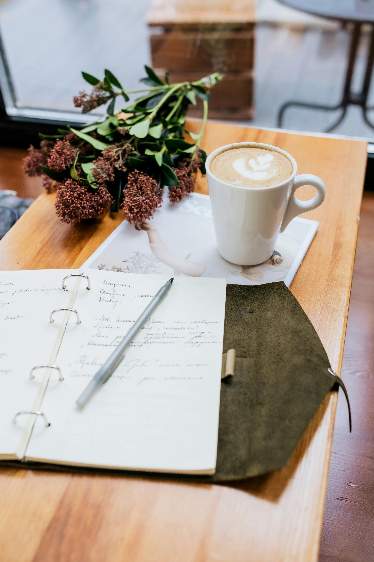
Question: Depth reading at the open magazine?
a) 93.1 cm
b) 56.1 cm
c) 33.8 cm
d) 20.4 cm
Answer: b

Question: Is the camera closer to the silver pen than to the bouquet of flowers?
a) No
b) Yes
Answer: b

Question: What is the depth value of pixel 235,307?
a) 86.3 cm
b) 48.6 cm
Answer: b

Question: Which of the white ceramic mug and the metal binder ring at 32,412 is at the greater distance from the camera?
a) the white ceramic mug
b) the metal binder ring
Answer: a

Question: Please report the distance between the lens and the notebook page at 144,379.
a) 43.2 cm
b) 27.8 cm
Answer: a

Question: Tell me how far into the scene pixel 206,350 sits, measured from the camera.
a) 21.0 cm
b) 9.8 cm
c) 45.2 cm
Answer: c

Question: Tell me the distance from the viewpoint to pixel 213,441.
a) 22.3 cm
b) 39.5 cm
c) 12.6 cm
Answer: b

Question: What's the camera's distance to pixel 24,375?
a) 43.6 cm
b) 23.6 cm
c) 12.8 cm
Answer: a

